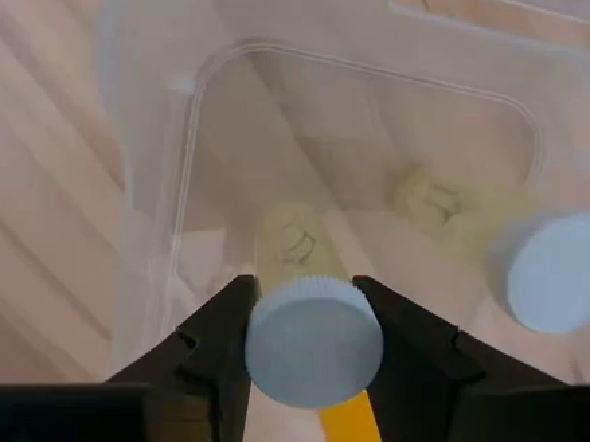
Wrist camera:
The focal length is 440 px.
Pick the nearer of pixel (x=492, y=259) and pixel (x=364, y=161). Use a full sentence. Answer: Comparing pixel (x=492, y=259) with pixel (x=364, y=161), the nearer to the camera is pixel (x=492, y=259).
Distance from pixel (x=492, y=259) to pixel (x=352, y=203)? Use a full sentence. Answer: The straight-line distance between pixel (x=352, y=203) and pixel (x=492, y=259) is 5.9 centimetres.
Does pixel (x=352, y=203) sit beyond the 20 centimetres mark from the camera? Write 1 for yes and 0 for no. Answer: 0
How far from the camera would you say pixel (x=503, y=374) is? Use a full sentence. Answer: By my estimate, pixel (x=503, y=374) is 6.1 centimetres from the camera.
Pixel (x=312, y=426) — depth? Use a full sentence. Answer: In this image, the depth of pixel (x=312, y=426) is roughly 17.2 centimetres.
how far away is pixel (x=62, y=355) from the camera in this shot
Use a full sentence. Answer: From where the picture was taken, pixel (x=62, y=355) is about 14.9 centimetres away.
